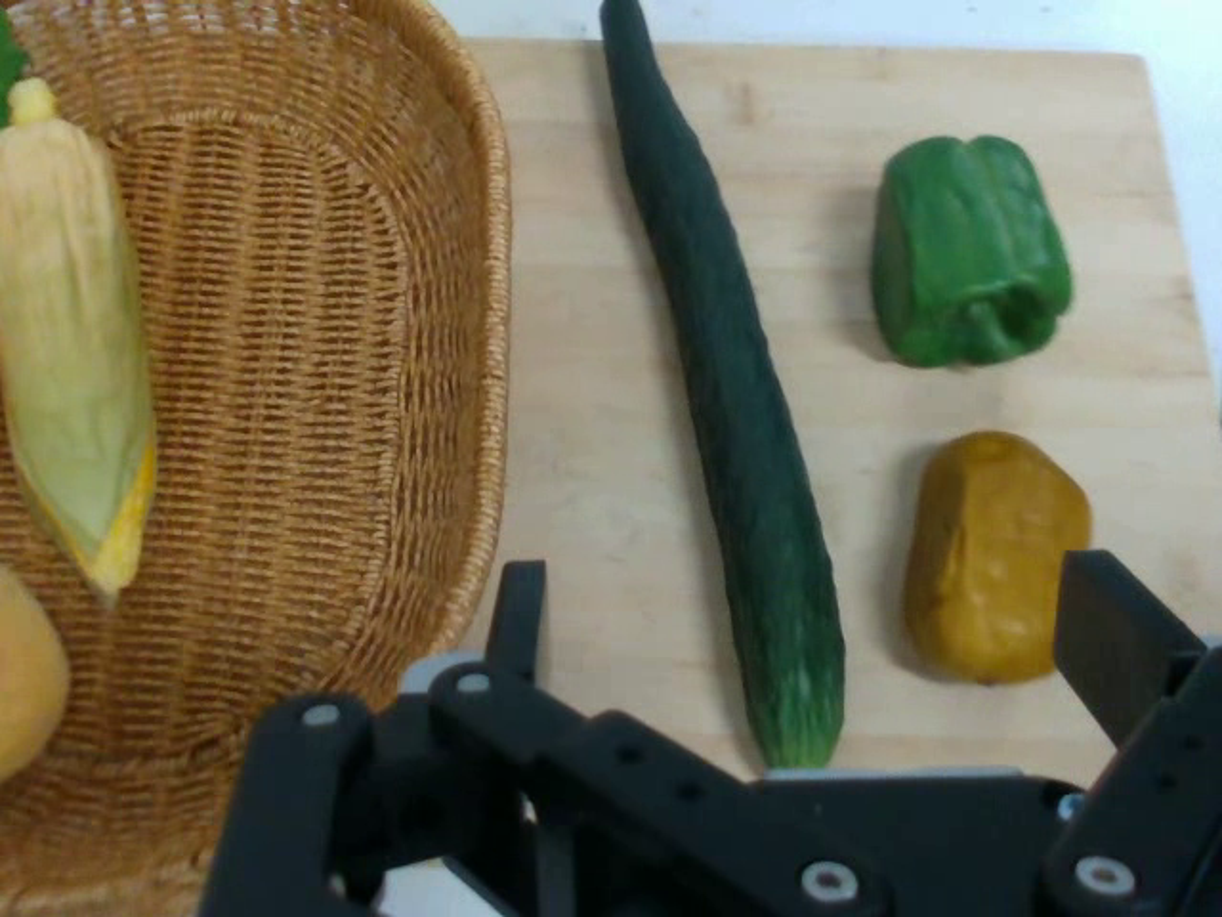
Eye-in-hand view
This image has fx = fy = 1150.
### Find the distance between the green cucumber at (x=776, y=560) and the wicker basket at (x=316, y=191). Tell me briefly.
Looks like 0.250m.

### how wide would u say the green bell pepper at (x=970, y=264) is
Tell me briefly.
The green bell pepper at (x=970, y=264): about 0.071m.

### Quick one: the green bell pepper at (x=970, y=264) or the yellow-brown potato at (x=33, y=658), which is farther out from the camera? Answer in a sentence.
The green bell pepper lies farther out.

